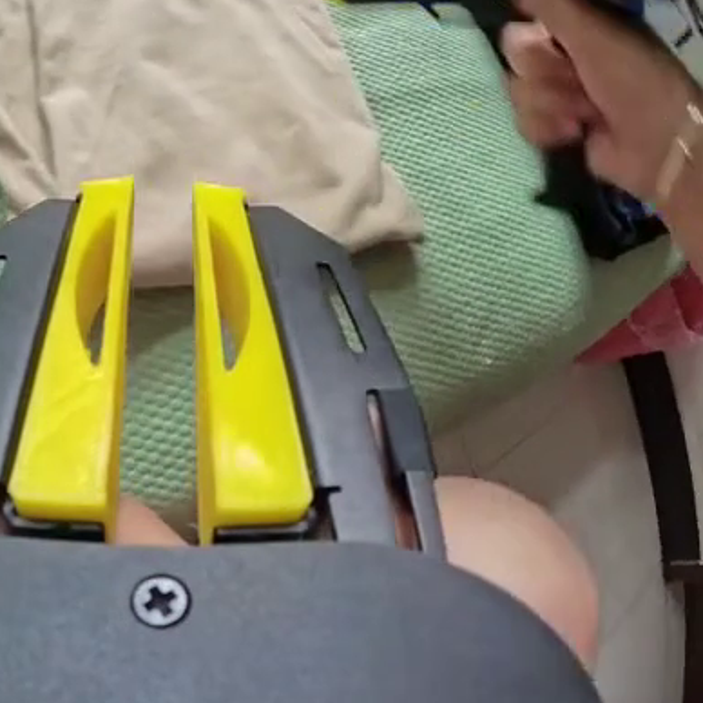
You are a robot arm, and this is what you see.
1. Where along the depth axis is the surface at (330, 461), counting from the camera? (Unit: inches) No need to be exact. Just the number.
3
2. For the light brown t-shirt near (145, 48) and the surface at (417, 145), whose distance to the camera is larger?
surface at (417, 145)
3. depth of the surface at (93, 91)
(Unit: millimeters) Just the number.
259
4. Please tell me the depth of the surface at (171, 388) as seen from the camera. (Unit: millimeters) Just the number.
271
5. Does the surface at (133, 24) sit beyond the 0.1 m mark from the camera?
Yes.
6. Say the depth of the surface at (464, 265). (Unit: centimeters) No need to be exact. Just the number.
40
